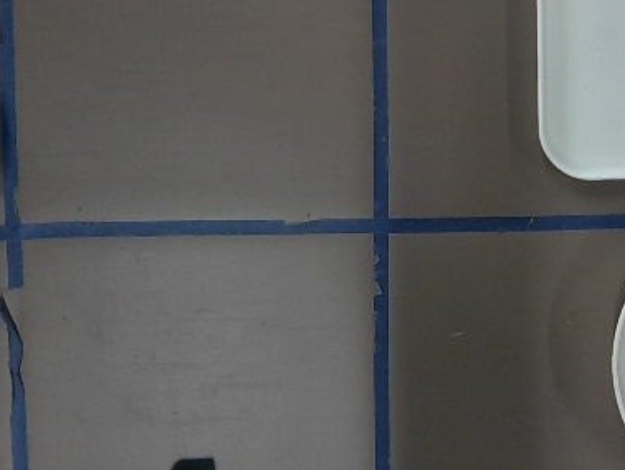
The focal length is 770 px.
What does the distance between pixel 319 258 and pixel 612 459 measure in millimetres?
241

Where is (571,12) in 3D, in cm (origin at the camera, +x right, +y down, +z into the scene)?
(16.9, -14.6, 48.4)

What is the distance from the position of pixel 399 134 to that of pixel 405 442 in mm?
206

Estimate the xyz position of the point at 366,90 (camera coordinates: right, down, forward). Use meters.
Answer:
(0.035, -0.095, 0.498)

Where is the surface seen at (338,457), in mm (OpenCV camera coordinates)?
(18, 148, 520)

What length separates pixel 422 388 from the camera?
513 mm

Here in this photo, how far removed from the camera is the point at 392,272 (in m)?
0.507

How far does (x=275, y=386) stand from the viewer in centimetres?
51.8

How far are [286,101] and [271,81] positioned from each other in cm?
1.6

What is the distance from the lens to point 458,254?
0.504 metres

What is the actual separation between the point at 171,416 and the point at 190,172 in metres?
0.161

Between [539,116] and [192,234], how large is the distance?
0.238 m

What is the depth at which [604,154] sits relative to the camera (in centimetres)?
49.0

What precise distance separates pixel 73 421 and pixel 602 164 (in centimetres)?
38.8

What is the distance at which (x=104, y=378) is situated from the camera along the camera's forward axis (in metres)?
0.523

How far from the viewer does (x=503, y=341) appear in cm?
50.7

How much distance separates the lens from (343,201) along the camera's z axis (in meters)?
0.505

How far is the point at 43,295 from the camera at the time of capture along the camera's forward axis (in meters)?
0.520
